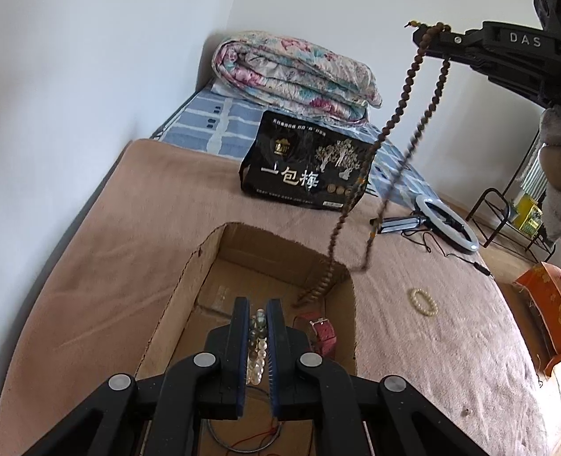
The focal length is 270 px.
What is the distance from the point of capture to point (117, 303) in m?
0.247

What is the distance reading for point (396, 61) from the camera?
136.1cm

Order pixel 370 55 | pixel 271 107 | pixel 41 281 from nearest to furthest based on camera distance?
1. pixel 41 281
2. pixel 271 107
3. pixel 370 55

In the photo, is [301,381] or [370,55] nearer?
[301,381]

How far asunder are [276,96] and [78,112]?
907mm

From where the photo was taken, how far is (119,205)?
1.161 feet

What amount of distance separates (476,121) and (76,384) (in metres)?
2.397

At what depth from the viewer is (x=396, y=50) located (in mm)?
1312

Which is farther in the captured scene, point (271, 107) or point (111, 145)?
point (271, 107)

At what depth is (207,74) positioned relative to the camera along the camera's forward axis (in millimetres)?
1123

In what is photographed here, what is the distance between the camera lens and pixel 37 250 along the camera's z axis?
0.746 feet

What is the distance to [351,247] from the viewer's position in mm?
471

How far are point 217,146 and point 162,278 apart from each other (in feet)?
1.402

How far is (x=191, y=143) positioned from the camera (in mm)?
603

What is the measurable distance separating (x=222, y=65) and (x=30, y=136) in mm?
907

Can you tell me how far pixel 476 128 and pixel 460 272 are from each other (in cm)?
174.4

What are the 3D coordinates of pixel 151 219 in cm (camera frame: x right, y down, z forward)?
(-18.3, -1.3, 35.9)

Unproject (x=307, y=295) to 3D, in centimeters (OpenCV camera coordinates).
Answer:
(3.6, 8.8, 34.8)

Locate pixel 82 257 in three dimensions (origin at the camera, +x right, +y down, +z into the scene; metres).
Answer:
(-0.239, 0.034, 0.267)

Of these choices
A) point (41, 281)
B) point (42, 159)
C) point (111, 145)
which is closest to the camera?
point (42, 159)

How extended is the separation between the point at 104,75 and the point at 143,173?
189mm

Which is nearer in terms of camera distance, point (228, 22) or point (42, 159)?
point (42, 159)

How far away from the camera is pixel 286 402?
0.196 ft
